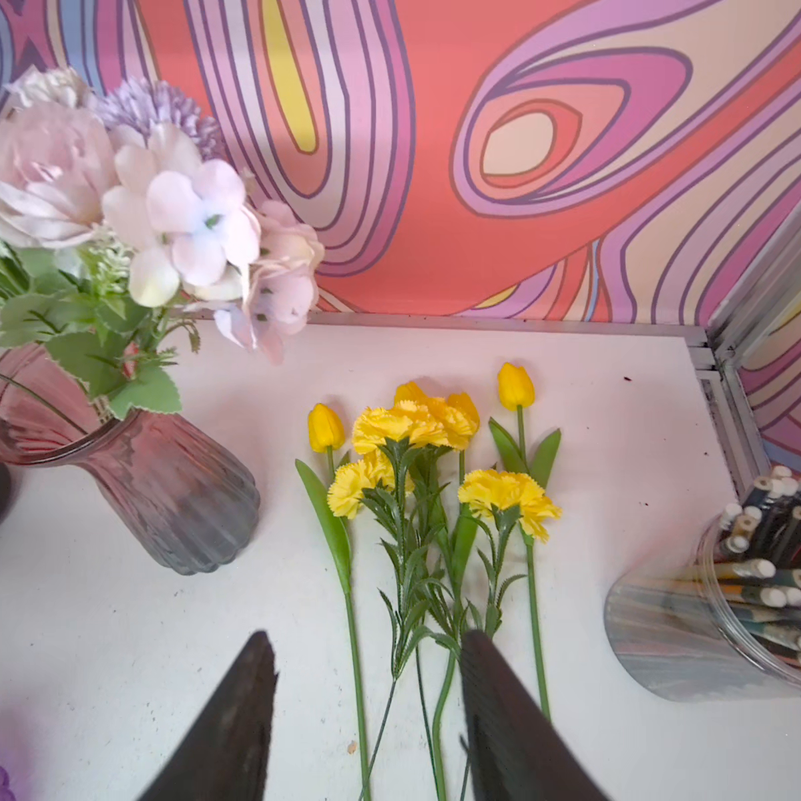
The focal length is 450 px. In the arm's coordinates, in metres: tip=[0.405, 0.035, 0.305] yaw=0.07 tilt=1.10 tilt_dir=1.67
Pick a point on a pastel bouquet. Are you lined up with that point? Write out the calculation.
Pastel bouquet: at (77, 218)
Where the gripper would land, going straight down: (387, 725)
Gap right in the picture ≈ -0.110 m
Gap up in the picture ≈ 0.136 m
Picture right, in the arm's axes = (cos(yaw), sin(yaw)) = (cos(0.07), sin(0.07)) = (0.998, 0.070)
Picture up, in the arm's axes = (-sin(yaw), cos(yaw)) = (-0.070, 0.998)
Move = gap right × picture right + gap up × picture up = -0.110 × (0.998, 0.070) + 0.136 × (-0.070, 0.998) = (-0.119, 0.128) m
Target = tip + move = (0.405, 0.035) + (-0.119, 0.128) = (0.286, 0.163) m
Distance to move = √((-0.119)² + 0.128²) = 0.175 m
Lined up (within 0.02 m)? 0.175 ≥ 0.02, so no
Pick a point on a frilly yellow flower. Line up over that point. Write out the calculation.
Frilly yellow flower: at (490, 490)
Where the gripper would land, going straight down: (387, 725)
Gap right in the picture ≈ 0.085 m
Gap up in the picture ≈ 0.141 m
Picture right, in the arm's axes = (cos(yaw), sin(yaw)) = (cos(0.07), sin(0.07)) = (0.998, 0.070)
Picture up, in the arm's axes = (-sin(yaw), cos(yaw)) = (-0.070, 0.998)
Move = gap right × picture right + gap up × picture up = 0.085 × (0.998, 0.070) + 0.141 × (-0.070, 0.998) = (0.075, 0.147) m
Target = tip + move = (0.405, 0.035) + (0.075, 0.147) = (0.480, 0.182) m
Distance to move = √(0.075² + 0.147²) = 0.165 m
Already lined up (within 0.02 m)? 0.165 ≥ 0.02, so no
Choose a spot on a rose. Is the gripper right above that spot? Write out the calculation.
Rose: at (50, 162)
Where the gripper would land, going straight down: (387, 725)
Gap right in the picture ≈ -0.119 m
Gap up in the picture ≈ 0.151 m
Picture right, in the arm's axes = (cos(yaw), sin(yaw)) = (cos(0.07), sin(0.07)) = (0.998, 0.070)
Picture up, in the arm's axes = (-sin(yaw), cos(yaw)) = (-0.070, 0.998)
Move = gap right × picture right + gap up × picture up = -0.119 × (0.998, 0.070) + 0.151 × (-0.070, 0.998) = (-0.129, 0.142) m
Target = tip + move = (0.405, 0.035) + (-0.129, 0.142) = (0.276, 0.177) m
Distance to move = √((-0.129)² + 0.142²) = 0.192 m
Lined up (within 0.02 m)? 0.192 ≥ 0.02, so no
